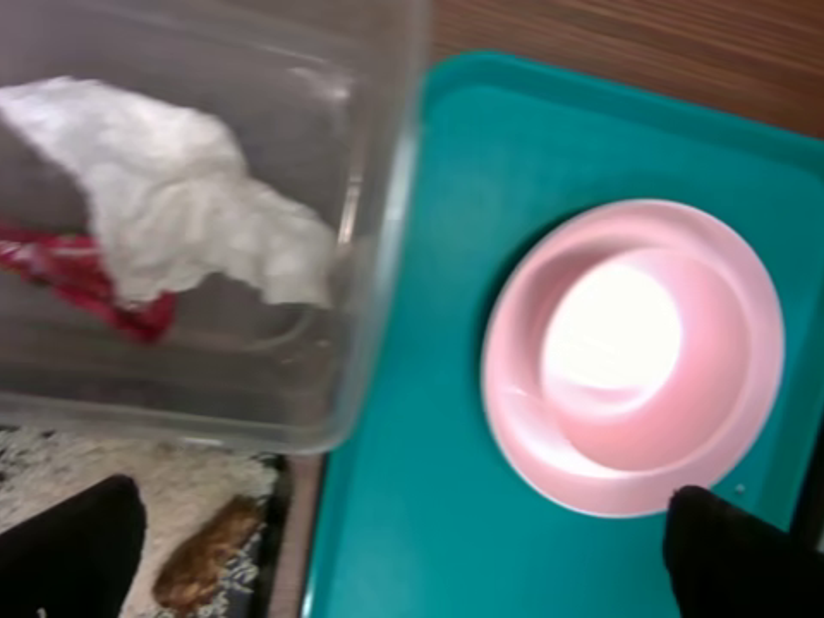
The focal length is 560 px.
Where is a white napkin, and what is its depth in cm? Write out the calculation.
Position in the image: (189, 222)
Endpoints: (103, 254), (226, 127)
Apparent size = sqrt((226 - 103)^2 + (254 - 127)^2) = 177 px
Real size: about 8.4 cm
Distance = focal length * real size / apparent size = 560 * 8.4 / 177 = 26.6 cm
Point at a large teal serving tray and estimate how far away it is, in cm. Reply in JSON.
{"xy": [445, 543], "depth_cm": 34.1}
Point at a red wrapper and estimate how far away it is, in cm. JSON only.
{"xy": [52, 258], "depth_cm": 25.0}
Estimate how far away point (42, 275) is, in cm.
25.0
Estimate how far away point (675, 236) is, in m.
0.327
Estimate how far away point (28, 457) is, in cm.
29.4
